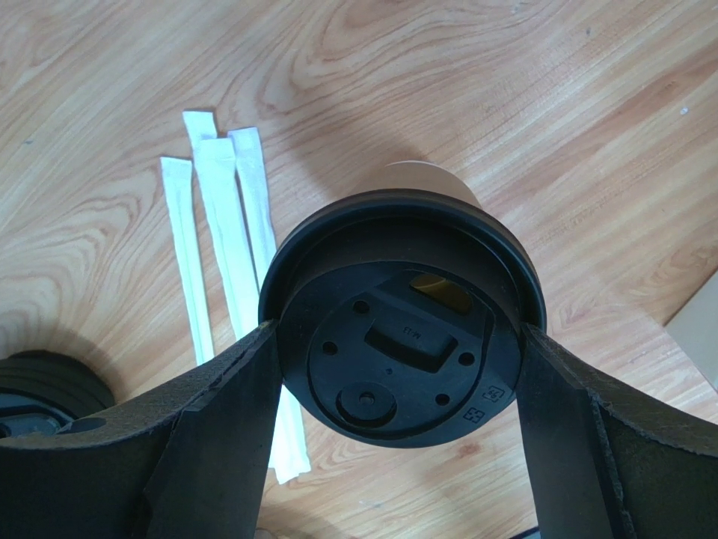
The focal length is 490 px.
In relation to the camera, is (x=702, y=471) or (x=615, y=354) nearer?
(x=702, y=471)

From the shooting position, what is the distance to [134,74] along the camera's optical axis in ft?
0.738

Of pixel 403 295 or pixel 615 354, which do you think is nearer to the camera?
pixel 403 295

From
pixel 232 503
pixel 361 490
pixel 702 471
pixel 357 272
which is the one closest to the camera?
pixel 702 471

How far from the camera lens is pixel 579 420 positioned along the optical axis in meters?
0.088

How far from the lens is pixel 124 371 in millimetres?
309

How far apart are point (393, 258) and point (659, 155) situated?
191 millimetres

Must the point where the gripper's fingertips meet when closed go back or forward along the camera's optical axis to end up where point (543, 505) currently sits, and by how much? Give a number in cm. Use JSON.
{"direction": "back", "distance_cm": 3.7}

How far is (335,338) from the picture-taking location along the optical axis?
0.143 metres

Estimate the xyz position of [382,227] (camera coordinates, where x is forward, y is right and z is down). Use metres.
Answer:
(0.133, 0.007, -0.011)

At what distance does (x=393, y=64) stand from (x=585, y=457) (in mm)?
186

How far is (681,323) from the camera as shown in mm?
285

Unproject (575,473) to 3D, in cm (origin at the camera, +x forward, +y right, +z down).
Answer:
(9.0, 4.2, 4.0)

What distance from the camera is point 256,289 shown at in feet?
0.905

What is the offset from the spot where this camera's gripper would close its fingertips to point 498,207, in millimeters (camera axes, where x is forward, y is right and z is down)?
(103, 61, -53)

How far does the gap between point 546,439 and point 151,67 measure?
219 mm

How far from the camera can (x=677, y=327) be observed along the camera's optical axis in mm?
286

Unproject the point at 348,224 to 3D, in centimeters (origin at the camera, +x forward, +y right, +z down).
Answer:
(13.8, -0.2, -1.3)

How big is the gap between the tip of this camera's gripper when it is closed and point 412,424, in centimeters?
3.0

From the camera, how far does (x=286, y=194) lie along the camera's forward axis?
251 millimetres

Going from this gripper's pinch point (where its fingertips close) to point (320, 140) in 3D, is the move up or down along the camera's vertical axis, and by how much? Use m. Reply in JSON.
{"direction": "up", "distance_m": 0.082}

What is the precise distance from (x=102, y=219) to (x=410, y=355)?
19.3cm

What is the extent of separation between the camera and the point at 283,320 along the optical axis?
140mm

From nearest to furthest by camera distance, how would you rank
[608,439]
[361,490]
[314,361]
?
[608,439] → [314,361] → [361,490]

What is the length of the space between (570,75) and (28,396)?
1.032 feet

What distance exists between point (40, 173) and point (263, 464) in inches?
7.98

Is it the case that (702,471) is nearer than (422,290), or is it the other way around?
(702,471)
